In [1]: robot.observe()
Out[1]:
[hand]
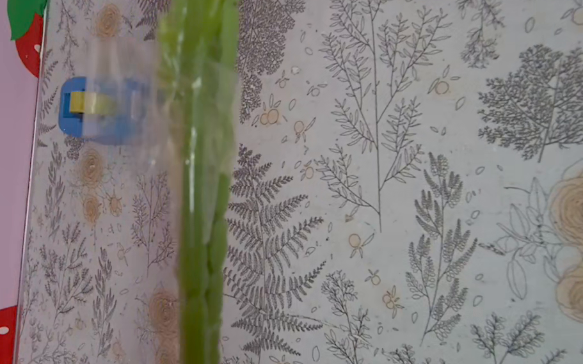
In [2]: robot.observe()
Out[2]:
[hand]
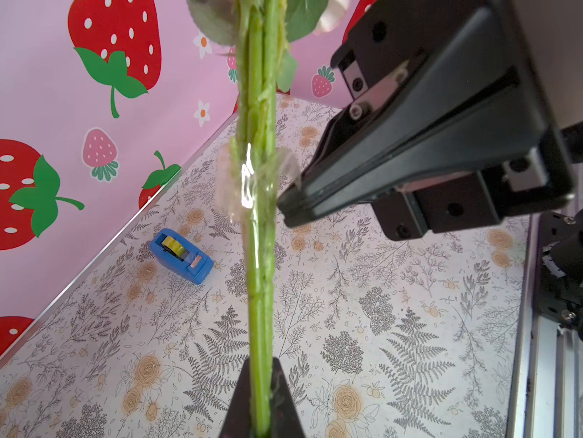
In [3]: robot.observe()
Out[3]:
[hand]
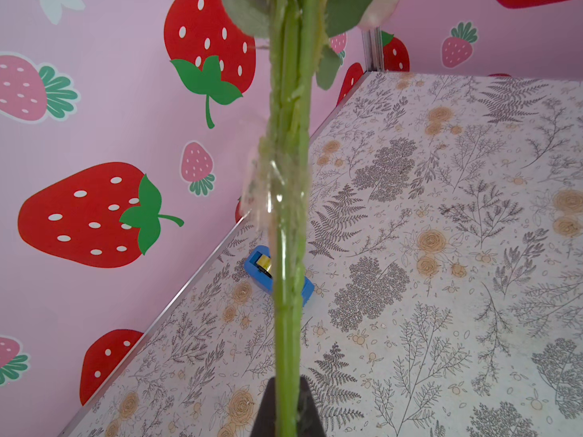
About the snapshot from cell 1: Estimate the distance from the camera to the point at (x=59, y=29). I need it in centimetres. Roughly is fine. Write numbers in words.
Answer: forty-seven centimetres
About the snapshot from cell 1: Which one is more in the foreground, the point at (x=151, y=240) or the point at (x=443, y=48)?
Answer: the point at (x=443, y=48)
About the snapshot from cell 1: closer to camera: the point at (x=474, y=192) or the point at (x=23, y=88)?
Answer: the point at (x=474, y=192)
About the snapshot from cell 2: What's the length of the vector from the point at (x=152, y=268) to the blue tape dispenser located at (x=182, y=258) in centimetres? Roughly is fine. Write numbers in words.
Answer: nine centimetres
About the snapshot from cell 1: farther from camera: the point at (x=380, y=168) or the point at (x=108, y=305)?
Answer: the point at (x=108, y=305)
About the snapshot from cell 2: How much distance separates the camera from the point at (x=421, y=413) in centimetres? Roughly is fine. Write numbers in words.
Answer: thirty-four centimetres
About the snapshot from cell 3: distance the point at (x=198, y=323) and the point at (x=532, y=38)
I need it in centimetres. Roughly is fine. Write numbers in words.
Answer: seventy-eight centimetres
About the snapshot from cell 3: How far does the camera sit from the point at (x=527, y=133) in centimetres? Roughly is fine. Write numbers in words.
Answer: forty-four centimetres
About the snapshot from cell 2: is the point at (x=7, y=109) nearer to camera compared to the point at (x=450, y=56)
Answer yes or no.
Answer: no
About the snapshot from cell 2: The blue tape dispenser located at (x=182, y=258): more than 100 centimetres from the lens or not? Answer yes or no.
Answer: no
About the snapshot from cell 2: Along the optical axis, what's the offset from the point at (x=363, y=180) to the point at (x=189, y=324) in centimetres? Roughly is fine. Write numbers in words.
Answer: thirty-two centimetres
